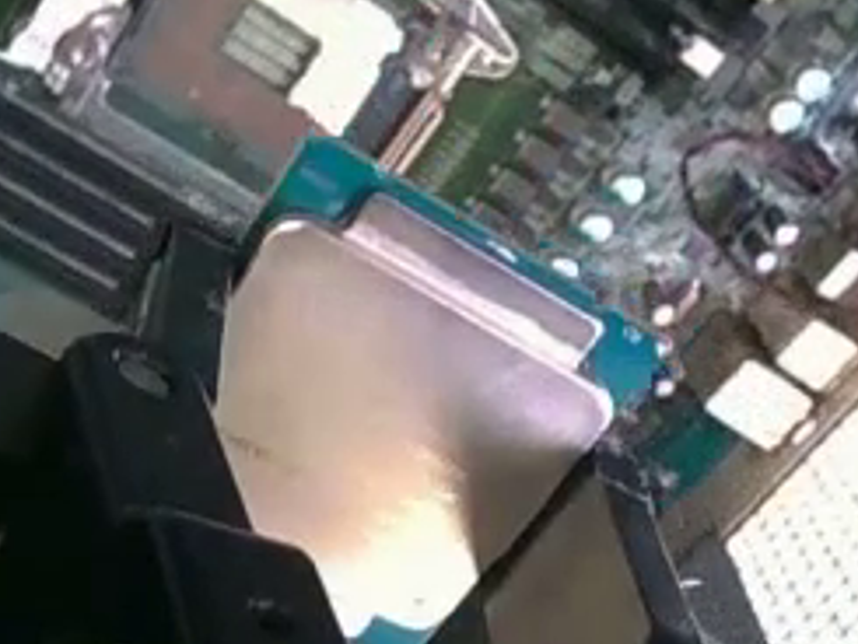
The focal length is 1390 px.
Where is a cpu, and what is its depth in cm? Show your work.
Position in the image: (393, 439)
Opposite edges: (246, 265), (535, 519)
Apparent size = sqrt((535 - 246)**2 + (519 - 265)**2) = 385 px
Real size ~ 4.0 cm
Depth = focal length * real size / apparent size = 1390 * 4.0 / 385 = 14.4 cm
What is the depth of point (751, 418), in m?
0.350
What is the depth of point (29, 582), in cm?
9.7
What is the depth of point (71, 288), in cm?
35.8
